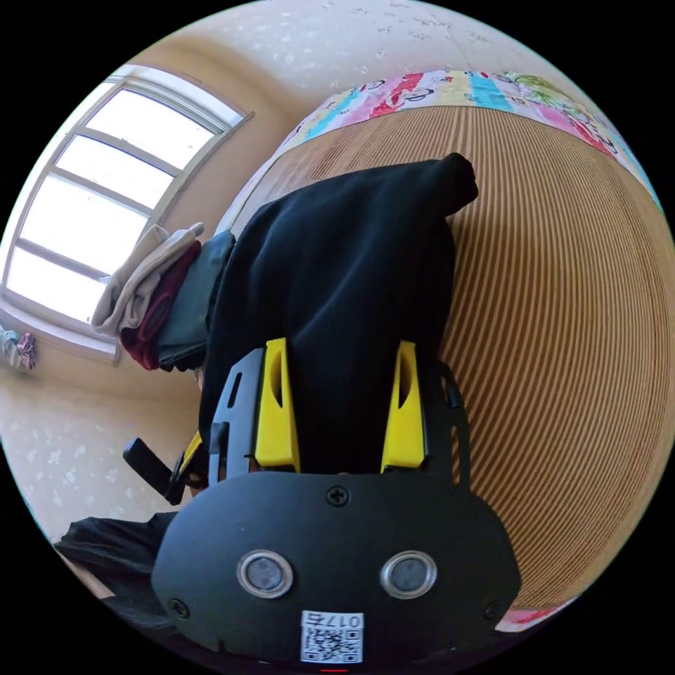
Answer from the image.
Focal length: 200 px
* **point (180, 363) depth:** 34.5 centimetres.
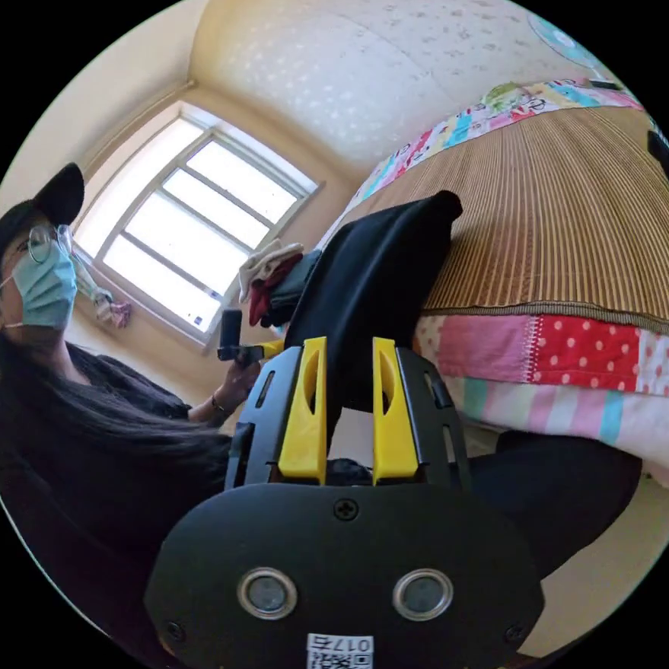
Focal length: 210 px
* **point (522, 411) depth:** 13.8 centimetres.
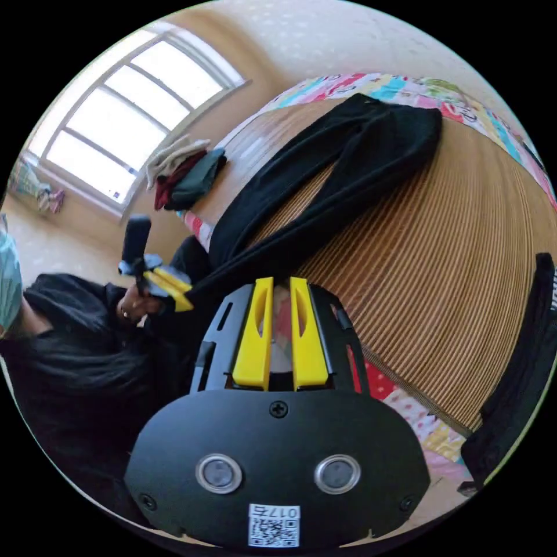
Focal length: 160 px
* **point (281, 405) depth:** 4.7 centimetres.
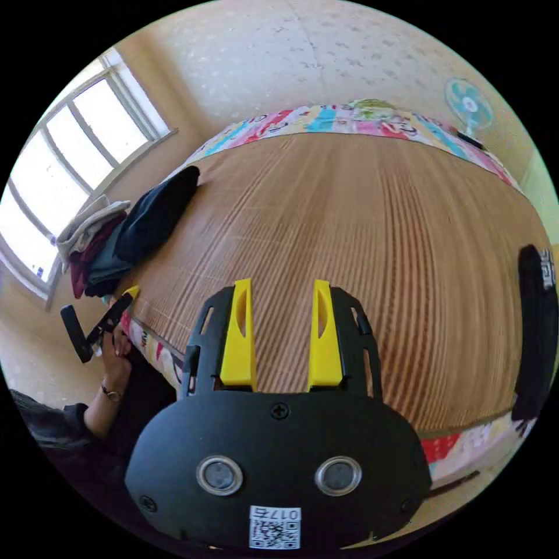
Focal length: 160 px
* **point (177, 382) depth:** 21.0 centimetres.
